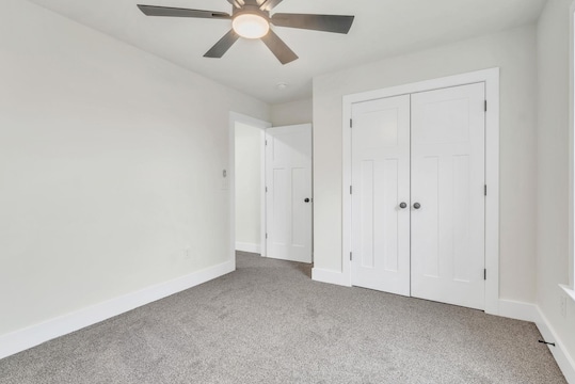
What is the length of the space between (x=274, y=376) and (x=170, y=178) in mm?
2170

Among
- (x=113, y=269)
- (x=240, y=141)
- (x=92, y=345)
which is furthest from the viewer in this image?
(x=240, y=141)

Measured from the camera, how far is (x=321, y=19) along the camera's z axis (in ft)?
5.40

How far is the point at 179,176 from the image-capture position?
10.1ft

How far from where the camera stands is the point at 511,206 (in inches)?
92.3

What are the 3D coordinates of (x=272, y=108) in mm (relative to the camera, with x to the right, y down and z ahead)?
(-242, -1346, 4507)

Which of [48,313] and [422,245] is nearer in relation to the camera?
[48,313]

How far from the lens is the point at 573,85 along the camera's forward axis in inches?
59.9

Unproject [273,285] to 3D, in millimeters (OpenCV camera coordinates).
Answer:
(-160, 1073, 3202)

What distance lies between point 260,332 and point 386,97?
251 centimetres

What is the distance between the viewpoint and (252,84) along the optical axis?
141 inches

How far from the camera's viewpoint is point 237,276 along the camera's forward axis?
3.51m

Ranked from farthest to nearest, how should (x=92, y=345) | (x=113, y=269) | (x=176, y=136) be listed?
(x=176, y=136) → (x=113, y=269) → (x=92, y=345)

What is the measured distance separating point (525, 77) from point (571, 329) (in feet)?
6.22

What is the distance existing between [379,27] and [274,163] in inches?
96.7

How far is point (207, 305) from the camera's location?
2.65 m

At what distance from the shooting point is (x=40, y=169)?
2.05 m

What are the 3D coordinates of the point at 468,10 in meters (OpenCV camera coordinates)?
(1.35, -1.36, 2.08)

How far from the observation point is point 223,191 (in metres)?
3.63

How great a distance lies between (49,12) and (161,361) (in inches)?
103

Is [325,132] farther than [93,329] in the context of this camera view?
Yes

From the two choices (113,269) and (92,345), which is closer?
(92,345)

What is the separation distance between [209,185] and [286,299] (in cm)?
163
